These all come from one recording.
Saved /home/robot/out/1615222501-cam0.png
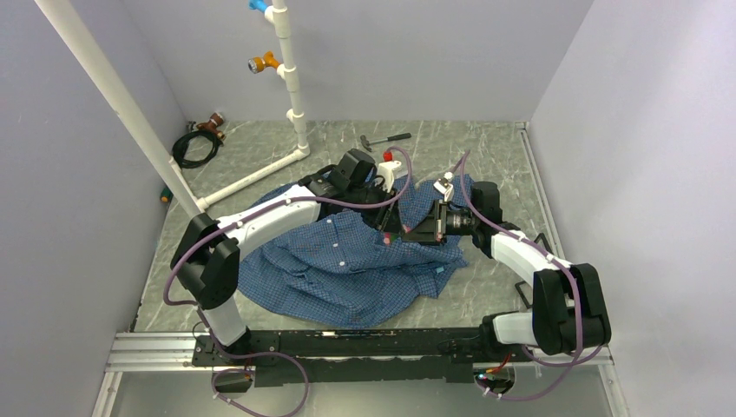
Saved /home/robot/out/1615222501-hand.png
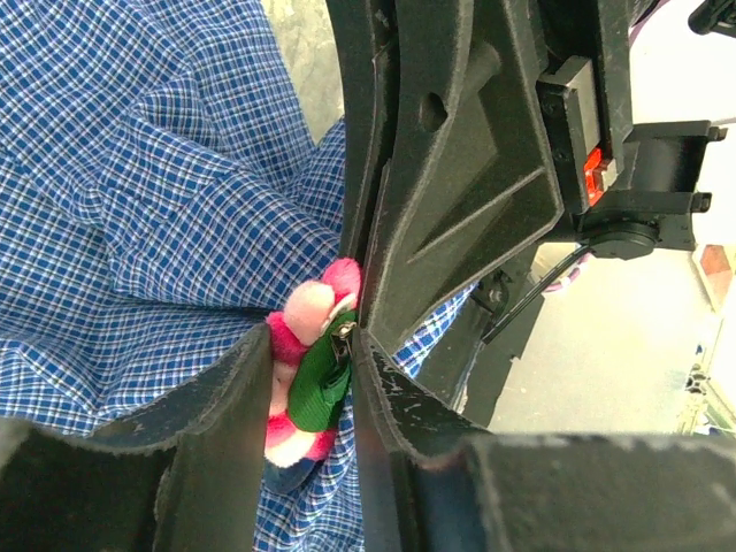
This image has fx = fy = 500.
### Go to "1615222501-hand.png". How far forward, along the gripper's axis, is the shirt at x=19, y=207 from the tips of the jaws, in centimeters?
9.3 centimeters.

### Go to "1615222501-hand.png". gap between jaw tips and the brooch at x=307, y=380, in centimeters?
1.3 centimeters.

